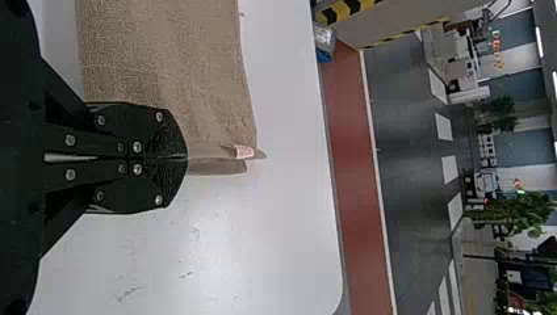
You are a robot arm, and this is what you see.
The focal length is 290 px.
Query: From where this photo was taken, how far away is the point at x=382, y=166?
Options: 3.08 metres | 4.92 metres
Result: 3.08 metres
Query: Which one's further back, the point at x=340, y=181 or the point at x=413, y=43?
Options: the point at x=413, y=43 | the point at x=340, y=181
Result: the point at x=413, y=43
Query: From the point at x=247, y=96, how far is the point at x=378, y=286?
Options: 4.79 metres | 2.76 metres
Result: 2.76 metres
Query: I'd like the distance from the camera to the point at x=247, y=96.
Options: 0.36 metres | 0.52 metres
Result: 0.36 metres
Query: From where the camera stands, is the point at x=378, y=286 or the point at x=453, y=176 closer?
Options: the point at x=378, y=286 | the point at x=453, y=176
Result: the point at x=378, y=286
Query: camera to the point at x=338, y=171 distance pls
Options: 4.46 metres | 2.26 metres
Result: 2.26 metres
